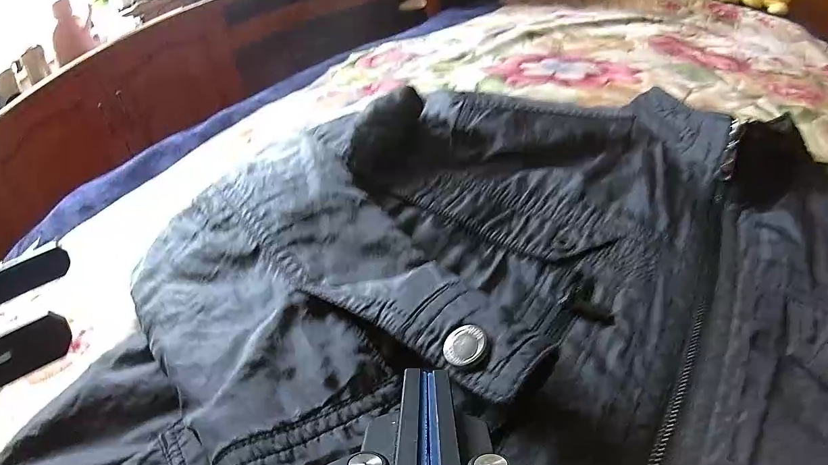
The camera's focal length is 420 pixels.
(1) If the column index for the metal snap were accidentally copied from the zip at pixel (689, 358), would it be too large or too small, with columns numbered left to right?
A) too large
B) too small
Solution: A
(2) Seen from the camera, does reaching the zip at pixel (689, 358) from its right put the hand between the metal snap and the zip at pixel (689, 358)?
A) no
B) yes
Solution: A
